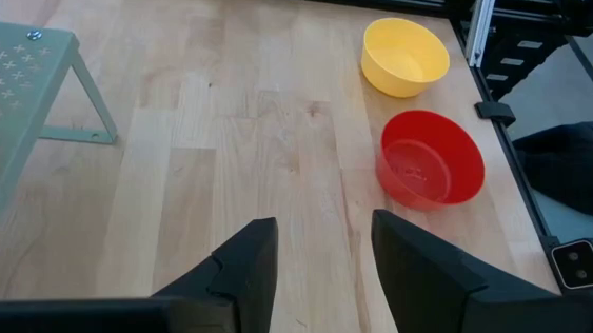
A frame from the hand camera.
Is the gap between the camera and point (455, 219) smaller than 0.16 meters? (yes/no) No
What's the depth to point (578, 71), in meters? 1.860 meters
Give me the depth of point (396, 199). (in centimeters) 37.8 centimeters
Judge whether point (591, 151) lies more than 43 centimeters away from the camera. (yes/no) Yes
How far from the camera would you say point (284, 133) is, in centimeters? 39.9 centimeters
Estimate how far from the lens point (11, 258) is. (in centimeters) 28.4 centimeters
